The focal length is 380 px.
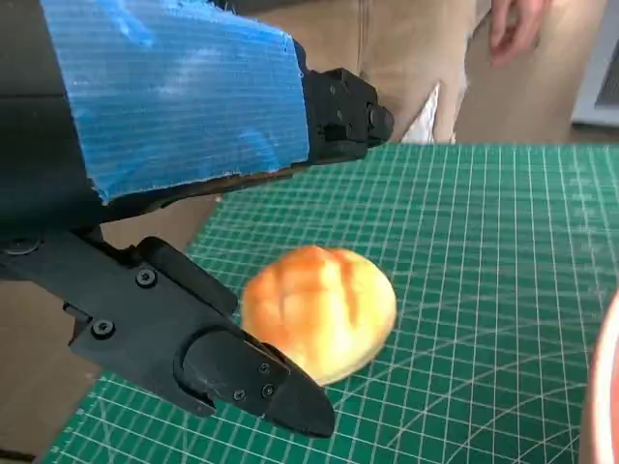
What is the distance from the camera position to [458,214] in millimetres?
250

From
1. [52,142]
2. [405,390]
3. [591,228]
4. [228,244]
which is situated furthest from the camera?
[228,244]

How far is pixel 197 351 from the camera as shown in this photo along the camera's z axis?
8.2cm

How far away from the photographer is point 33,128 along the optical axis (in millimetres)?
50

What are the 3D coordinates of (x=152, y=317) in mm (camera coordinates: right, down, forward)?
(-32, 17, 78)

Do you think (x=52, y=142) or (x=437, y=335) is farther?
(x=437, y=335)

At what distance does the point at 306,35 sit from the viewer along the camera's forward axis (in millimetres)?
460

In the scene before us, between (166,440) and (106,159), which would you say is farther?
(166,440)

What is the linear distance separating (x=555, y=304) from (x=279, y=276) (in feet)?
0.468

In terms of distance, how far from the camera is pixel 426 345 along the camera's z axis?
194 mm

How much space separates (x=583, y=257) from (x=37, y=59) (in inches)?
9.77

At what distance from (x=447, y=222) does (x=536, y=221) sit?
0.170ft

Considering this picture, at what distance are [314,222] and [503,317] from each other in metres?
0.135

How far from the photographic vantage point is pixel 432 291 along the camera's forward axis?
215mm

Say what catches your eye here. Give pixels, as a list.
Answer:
- round golden bun (319, 310)

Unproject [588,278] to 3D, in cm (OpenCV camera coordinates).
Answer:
(14.8, 2.4, 19.9)

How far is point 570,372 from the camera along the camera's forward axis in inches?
6.70

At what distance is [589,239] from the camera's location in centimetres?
21.5
